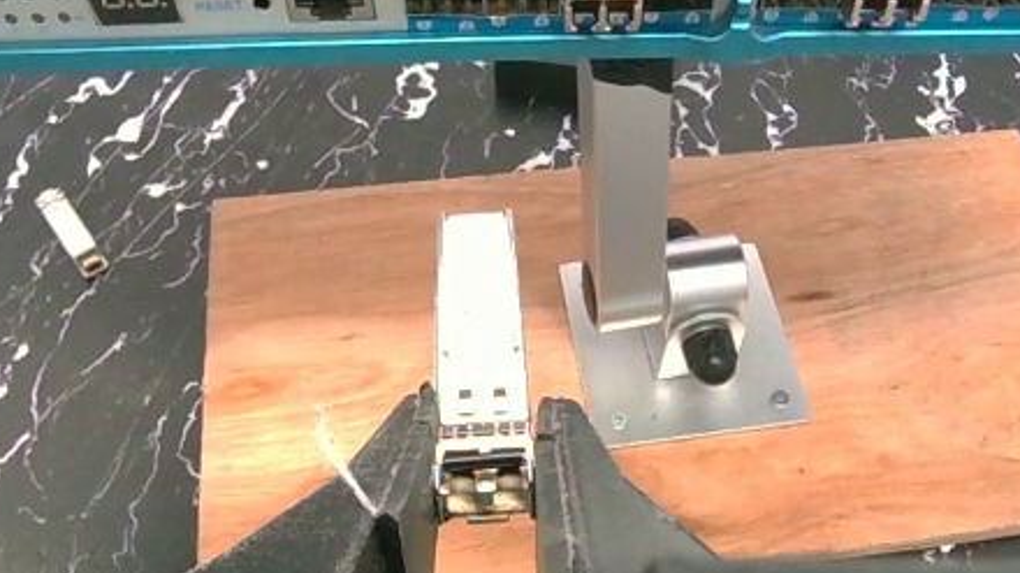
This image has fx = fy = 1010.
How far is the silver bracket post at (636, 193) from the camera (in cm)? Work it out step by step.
True size ≈ 3.2 cm
Edges: (583, 193), (668, 193)
Apparent size = 668 - 583 = 85 px
Distance = focal length × true size / apparent size = 1010 × 3.2 / 85 = 38.0 cm
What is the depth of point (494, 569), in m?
0.414
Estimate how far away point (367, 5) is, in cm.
18.2
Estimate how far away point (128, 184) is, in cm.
53.4
